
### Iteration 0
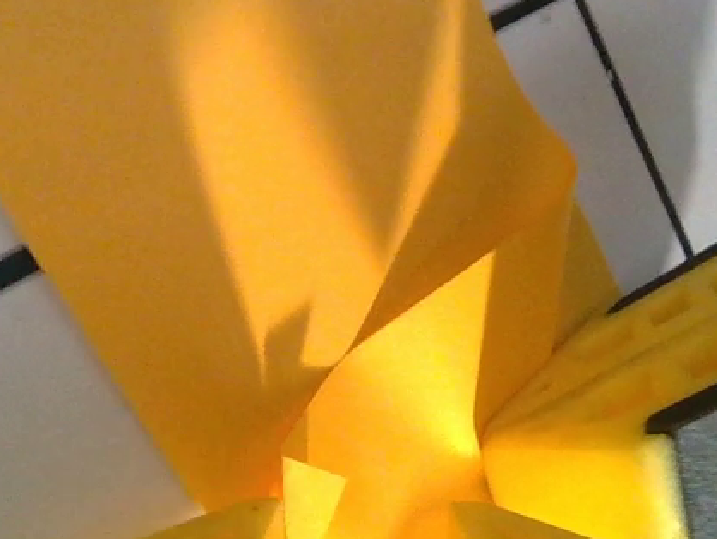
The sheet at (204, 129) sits 4 inches from the camera.
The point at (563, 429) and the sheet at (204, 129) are 3 inches apart.
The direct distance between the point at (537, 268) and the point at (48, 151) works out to 3 inches.

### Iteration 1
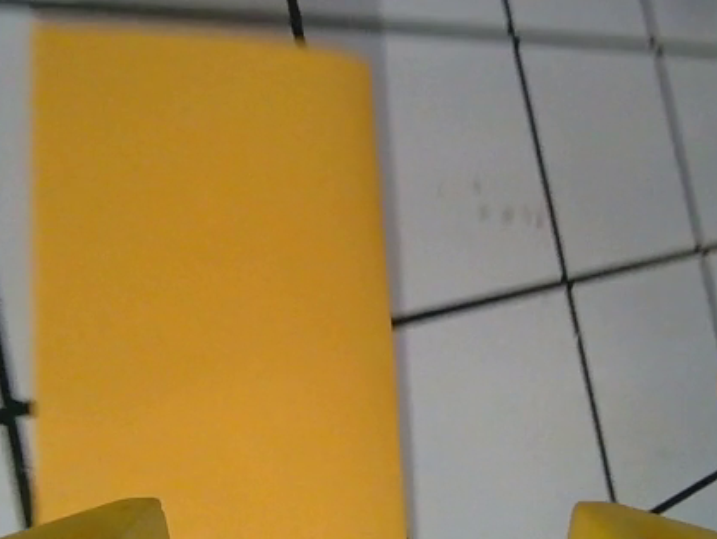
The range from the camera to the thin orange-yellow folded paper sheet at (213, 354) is 7 inches.
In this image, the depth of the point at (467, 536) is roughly 9 inches.

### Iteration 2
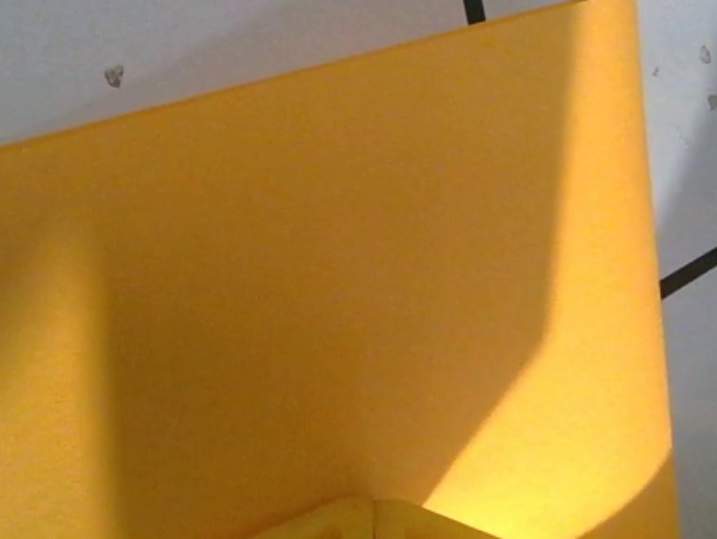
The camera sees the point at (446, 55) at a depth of 4 inches.
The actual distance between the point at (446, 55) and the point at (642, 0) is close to 2 inches.
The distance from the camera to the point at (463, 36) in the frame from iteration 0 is 5 inches.
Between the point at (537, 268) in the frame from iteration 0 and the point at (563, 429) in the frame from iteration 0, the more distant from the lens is the point at (537, 268) in the frame from iteration 0.
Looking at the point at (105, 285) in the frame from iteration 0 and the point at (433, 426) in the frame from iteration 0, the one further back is the point at (433, 426) in the frame from iteration 0.
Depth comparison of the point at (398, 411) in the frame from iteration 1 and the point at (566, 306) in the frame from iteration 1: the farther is the point at (566, 306) in the frame from iteration 1.
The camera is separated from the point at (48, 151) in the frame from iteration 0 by 4 inches.
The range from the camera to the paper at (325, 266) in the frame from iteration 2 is 3 inches.
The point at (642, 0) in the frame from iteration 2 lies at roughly 5 inches from the camera.
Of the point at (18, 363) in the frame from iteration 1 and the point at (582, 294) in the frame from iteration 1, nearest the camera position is the point at (18, 363) in the frame from iteration 1.
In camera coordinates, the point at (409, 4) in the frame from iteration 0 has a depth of 5 inches.
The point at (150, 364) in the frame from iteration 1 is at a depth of 7 inches.
